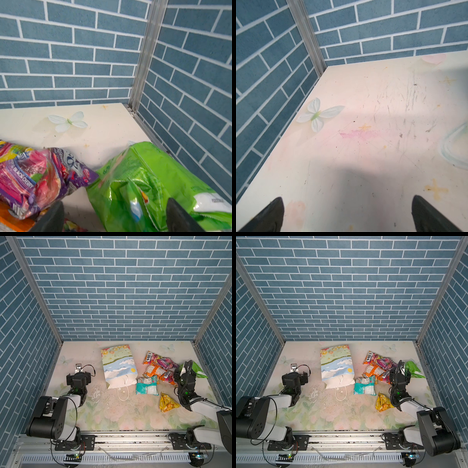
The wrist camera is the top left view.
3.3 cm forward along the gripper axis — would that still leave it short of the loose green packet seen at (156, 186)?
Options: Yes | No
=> Yes
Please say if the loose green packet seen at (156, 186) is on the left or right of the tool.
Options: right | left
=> right
